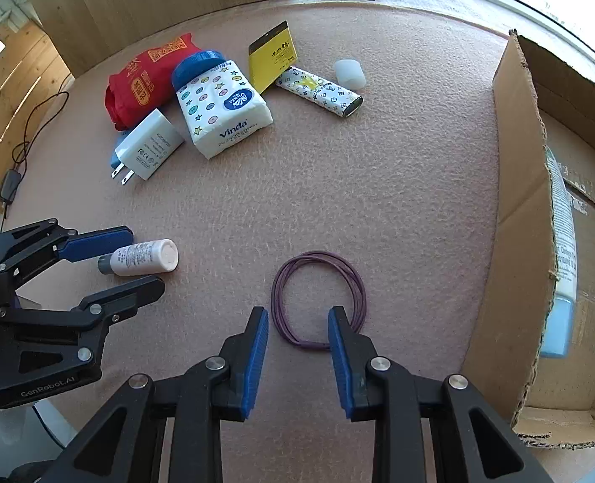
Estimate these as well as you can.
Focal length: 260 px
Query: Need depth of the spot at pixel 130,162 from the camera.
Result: 0.158 meters
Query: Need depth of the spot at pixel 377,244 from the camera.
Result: 0.137 meters
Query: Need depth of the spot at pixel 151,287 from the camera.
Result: 0.135 meters
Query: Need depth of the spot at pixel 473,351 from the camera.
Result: 0.105 meters
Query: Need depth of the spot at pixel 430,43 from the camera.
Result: 0.176 meters
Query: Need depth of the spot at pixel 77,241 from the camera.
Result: 0.127 meters
